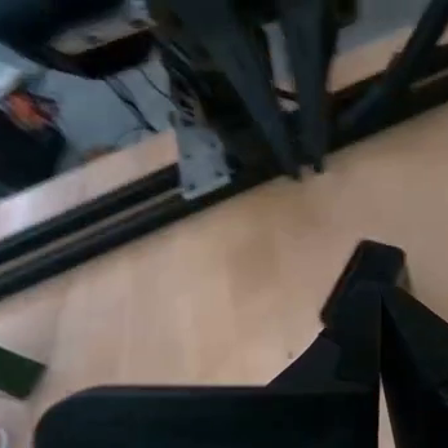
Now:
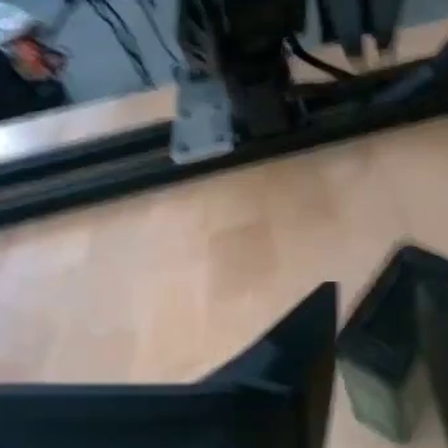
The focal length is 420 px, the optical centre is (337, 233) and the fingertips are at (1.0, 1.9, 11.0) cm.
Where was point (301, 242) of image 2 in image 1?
[295, 247]
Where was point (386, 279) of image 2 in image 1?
[352, 265]
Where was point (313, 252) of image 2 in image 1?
[305, 254]
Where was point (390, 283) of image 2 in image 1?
[354, 267]
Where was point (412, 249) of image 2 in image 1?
[368, 242]
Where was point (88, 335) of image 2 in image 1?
[147, 345]
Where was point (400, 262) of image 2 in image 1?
[361, 252]
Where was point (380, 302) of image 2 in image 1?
[348, 281]
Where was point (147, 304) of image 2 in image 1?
[187, 316]
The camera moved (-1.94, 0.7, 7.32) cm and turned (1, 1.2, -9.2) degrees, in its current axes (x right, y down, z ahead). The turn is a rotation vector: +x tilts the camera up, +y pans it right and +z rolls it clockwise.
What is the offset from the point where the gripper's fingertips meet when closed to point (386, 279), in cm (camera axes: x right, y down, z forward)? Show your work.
Same point in image 1: (352, 265)
Lens distortion: small
With the camera's turn undone = (352, 265) rotated by (-1, -1.2, 9.2) degrees = (337, 274)
Parallax in x = 337 - 386 = -49 px
Pixels from centre = 337 - 337 = 0 px
Depth = (focal length × move right - pixels from centre × move ahead) / parallax = (420 × (-1.94) - 0 × 7.32) / (-49) = (-814.8 - 0) / (-49) = -814.8 / (-49) = 16.6 cm
Right of the camera = (x - centre x) × depth / focal length = (386 - 337) × 16.6 / 420 = 1.9 cm
Down from the camera = (y - centre y) × depth / focal length = (279 - 233) × 16.6 / 420 = 1.8 cm
From the fingertips = (right, down, depth) - fingertips = (1.9, 1.8, 16.6) - (1.0, 1.9, 11.0) = (0.9, -0.1, 5.6) cm
Would closing now pinch that exact spot? no
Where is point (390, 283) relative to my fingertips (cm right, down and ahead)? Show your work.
Same point in image 1: (354, 267)
Lens distortion: small
With the camera's turn undone = (354, 267) rotated by (-1, -1.2, 9.2) degrees = (339, 276)
Parallax in x = 339 - 390 = -51 px
Pixels from centre = 339 - 337 = 2 px
Depth = (focal length × move right - pixels from centre × move ahead) / parallax = (420 × (-1.94) - 2 × 7.32) / (-51) = (-814.8 - 14.64) / (-51) = -829.44 / (-51) = 16.3 cm
Right of the camera = (x - centre x) × depth / focal length = (390 - 337) × 16.3 / 420 = 2.1 cm
Down from the camera = (y - centre y) × depth / focal length = (283 - 233) × 16.3 / 420 = 1.9 cm
From the fingertips = (right, down, depth) - fingertips = (2.1, 1.9, 16.3) - (1.0, 1.9, 11.0) = (1.1, 0.0, 5.3) cm
Would closing now pinch that exact spot? no
